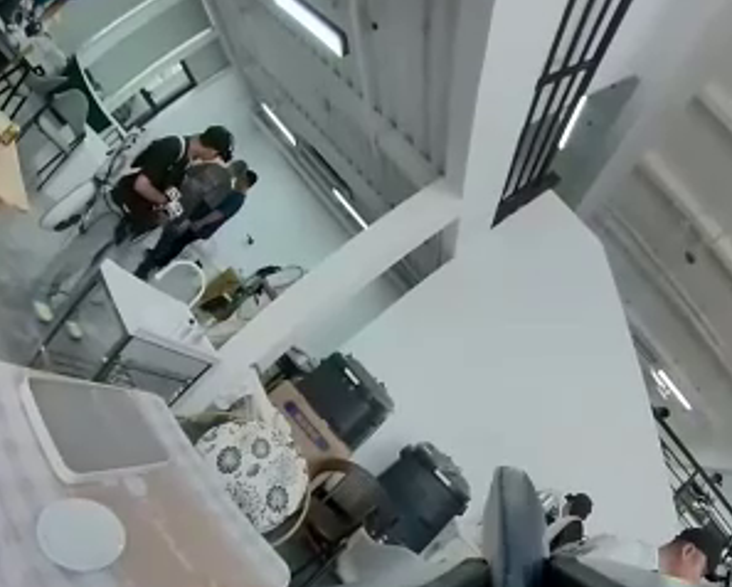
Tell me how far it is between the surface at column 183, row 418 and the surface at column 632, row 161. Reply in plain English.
From the surface at column 183, row 418 to the surface at column 632, row 161 it is 5.78m.

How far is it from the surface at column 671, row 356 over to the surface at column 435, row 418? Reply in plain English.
The real-world distance between the surface at column 671, row 356 and the surface at column 435, row 418 is approximately 6.39m.

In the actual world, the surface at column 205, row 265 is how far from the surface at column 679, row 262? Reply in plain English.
The segment joining the surface at column 205, row 265 and the surface at column 679, row 262 has a length of 7.69m.

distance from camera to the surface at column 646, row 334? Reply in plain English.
Along the camera's viewing axis, the surface at column 646, row 334 is 6.08m out.

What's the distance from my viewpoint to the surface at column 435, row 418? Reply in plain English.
Looking through the camera, the surface at column 435, row 418 is about 2.82m away.

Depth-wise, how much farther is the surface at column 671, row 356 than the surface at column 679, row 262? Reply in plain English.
Relative to the surface at column 679, row 262, the surface at column 671, row 356 is further back by 1.08m.

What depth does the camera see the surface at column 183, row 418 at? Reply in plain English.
Judging by eye, the surface at column 183, row 418 is 2.24m from the camera.

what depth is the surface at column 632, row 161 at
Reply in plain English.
The distance from the camera to the surface at column 632, row 161 is 4.33m.

